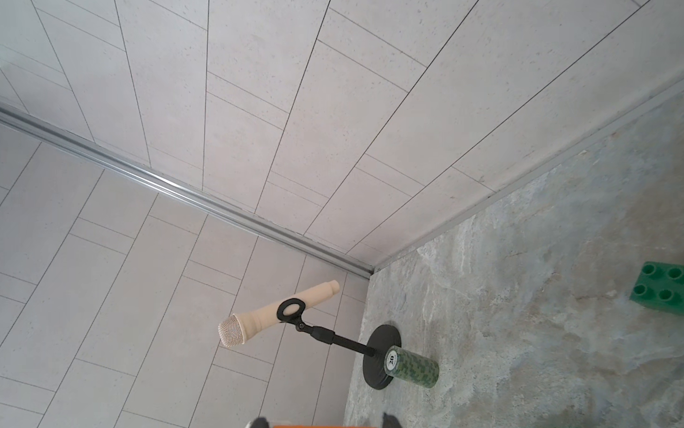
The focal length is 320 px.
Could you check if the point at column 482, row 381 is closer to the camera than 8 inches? no
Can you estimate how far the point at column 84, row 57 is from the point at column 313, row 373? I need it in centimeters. Straight line: 71.0 centimeters.
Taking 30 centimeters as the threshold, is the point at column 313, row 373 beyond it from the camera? yes
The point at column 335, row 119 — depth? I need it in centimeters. The camera is 47.7 centimeters from the point at column 335, row 119.
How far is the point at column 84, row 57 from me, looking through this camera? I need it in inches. About 19.9 inches from the camera.
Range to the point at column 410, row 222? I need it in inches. That's 24.6 inches.
